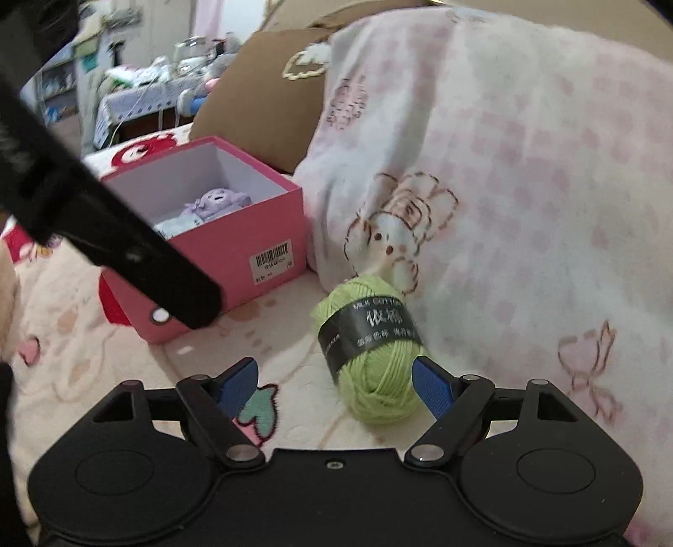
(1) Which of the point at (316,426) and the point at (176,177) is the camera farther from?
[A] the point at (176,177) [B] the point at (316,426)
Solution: A
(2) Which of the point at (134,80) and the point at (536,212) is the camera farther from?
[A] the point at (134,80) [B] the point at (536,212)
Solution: A
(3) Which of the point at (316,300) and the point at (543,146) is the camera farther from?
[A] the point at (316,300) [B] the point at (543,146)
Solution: A
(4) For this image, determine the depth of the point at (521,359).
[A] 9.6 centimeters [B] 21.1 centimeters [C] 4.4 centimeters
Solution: B
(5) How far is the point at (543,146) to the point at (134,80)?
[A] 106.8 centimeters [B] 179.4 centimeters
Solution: B
